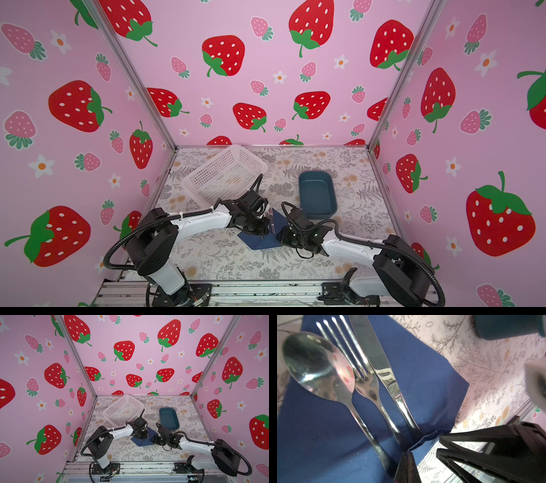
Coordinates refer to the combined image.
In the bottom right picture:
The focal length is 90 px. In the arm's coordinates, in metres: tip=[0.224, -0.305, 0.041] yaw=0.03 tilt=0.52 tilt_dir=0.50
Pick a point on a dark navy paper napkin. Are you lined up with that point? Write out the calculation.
Dark navy paper napkin: at (422, 375)
Going straight down, the gripper lands at: (396, 441)
Gap right in the picture ≈ 0.036 m
Gap up in the picture ≈ 0.075 m
Picture right, in the arm's axes = (cos(yaw), sin(yaw)) = (cos(0.03), sin(0.03)) = (1.000, 0.030)
Picture up, in the arm's axes = (-sin(yaw), cos(yaw)) = (-0.030, 1.000)
Move = gap right × picture right + gap up × picture up = 0.036 × (1.000, 0.030) + 0.075 × (-0.030, 1.000) = (0.034, 0.076) m
New position = tip + move = (0.224, -0.305) + (0.034, 0.076) = (0.258, -0.229) m
Length of the move = √(0.034² + 0.076²) = 0.083 m
Lined up (within 0.02 m)? 0.083 ≥ 0.02, so no
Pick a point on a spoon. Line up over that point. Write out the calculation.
Spoon: at (317, 365)
Going straight down, the gripper lands at: (396, 441)
Gap right in the picture ≈ -0.059 m
Gap up in the picture ≈ 0.080 m
Picture right, in the arm's axes = (cos(yaw), sin(yaw)) = (cos(0.03), sin(0.03)) = (1.000, 0.030)
Picture up, in the arm's axes = (-sin(yaw), cos(yaw)) = (-0.030, 1.000)
Move = gap right × picture right + gap up × picture up = -0.059 × (1.000, 0.030) + 0.080 × (-0.030, 1.000) = (-0.061, 0.078) m
New position = tip + move = (0.224, -0.305) + (-0.061, 0.078) = (0.163, -0.227) m
Length of the move = √((-0.061)² + 0.078²) = 0.099 m
Lined up before moving (within 0.02 m)? 0.099 ≥ 0.02, so no
